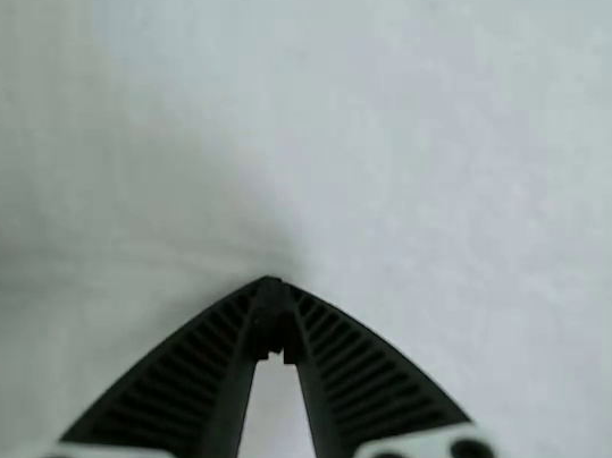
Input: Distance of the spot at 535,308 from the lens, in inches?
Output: approx. 5.0in
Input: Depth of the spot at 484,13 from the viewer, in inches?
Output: approx. 4.2in
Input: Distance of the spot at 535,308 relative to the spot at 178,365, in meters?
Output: approx. 0.086m
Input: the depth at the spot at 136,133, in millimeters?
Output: approx. 115mm
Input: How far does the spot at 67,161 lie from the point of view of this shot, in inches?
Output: approx. 4.6in
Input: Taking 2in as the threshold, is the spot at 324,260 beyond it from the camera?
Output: yep
